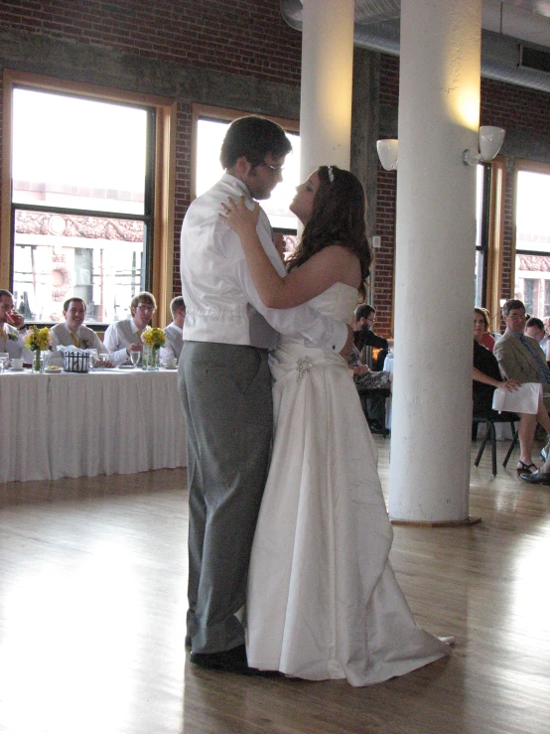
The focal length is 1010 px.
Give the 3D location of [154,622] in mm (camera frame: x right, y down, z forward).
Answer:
(-426, 902, 3559)

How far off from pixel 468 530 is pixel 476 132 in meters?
2.16

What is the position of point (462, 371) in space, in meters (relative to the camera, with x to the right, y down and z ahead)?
(1.02, 0.03, 5.49)

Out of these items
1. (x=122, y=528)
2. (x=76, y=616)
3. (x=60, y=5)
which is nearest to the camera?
(x=76, y=616)

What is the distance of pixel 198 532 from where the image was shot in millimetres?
3164

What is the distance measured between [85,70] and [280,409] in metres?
7.08

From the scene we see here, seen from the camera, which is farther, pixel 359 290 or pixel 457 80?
pixel 457 80

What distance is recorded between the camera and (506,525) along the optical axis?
5609 millimetres

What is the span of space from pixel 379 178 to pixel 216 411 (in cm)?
916

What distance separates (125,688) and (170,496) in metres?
3.39

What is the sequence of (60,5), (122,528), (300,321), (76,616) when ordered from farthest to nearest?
1. (60,5)
2. (122,528)
3. (76,616)
4. (300,321)

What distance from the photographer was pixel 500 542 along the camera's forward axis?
16.9 ft

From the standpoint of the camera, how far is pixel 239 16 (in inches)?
407

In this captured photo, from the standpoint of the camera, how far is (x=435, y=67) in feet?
17.6

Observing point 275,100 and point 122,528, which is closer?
point 122,528

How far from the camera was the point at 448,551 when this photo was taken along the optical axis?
487 cm

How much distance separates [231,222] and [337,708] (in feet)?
4.59

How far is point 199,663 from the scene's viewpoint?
122 inches

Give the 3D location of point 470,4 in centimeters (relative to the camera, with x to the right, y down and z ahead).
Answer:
(104, -194, 538)

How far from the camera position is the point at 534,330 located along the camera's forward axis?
998 cm

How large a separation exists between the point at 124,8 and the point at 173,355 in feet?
12.2

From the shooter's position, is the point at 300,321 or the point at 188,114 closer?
the point at 300,321

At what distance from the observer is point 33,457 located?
261 inches
